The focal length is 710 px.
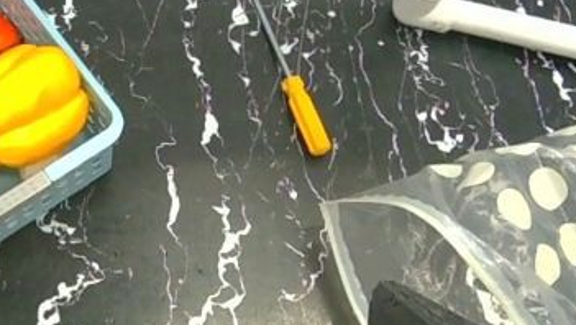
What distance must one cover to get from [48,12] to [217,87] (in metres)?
0.157

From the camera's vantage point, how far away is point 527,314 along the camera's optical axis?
42.8 centimetres

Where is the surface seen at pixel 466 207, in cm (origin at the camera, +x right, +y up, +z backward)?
(11.3, -3.0, -48.3)

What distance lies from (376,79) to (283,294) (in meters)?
0.203

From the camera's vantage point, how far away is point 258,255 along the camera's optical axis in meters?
0.531

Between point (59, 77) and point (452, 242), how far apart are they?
262 mm

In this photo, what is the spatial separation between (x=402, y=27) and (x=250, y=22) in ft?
0.432

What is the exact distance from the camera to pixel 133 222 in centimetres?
52.2

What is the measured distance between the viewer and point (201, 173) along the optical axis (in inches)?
21.61

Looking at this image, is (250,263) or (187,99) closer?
(250,263)

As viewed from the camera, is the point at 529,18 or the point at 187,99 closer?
the point at 187,99

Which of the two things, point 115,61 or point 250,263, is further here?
point 115,61

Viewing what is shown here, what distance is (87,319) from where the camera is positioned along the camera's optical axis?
486 millimetres

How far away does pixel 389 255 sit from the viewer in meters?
0.488

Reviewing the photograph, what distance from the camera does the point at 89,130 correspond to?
517 mm

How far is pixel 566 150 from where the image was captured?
54.2cm

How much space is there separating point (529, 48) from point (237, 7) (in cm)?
24.9

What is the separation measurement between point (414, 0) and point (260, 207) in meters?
0.214

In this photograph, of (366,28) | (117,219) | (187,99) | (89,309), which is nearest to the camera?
(89,309)

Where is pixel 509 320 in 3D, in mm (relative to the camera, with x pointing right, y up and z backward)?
(124, -91, -426)

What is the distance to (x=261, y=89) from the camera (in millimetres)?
589

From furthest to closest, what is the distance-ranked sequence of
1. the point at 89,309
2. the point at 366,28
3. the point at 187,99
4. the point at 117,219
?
the point at 366,28
the point at 187,99
the point at 117,219
the point at 89,309

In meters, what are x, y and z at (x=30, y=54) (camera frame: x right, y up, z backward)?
(-0.169, 0.071, -0.449)
